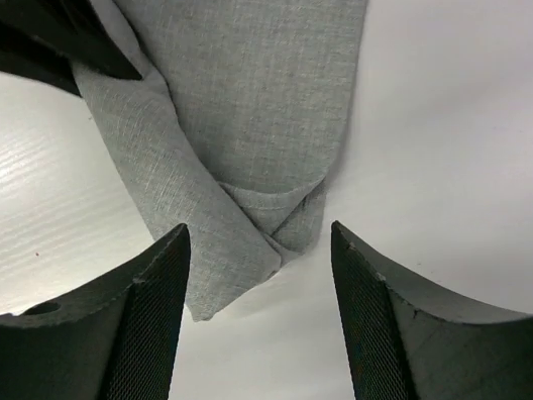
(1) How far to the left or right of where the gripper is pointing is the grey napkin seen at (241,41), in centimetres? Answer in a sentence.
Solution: Seen from the wrist camera, the grey napkin is offset from the fingertips by 1.0 cm to the left.
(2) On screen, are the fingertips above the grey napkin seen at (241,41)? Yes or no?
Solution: No.
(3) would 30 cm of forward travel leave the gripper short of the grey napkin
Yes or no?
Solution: no
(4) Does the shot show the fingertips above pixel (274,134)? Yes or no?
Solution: No.
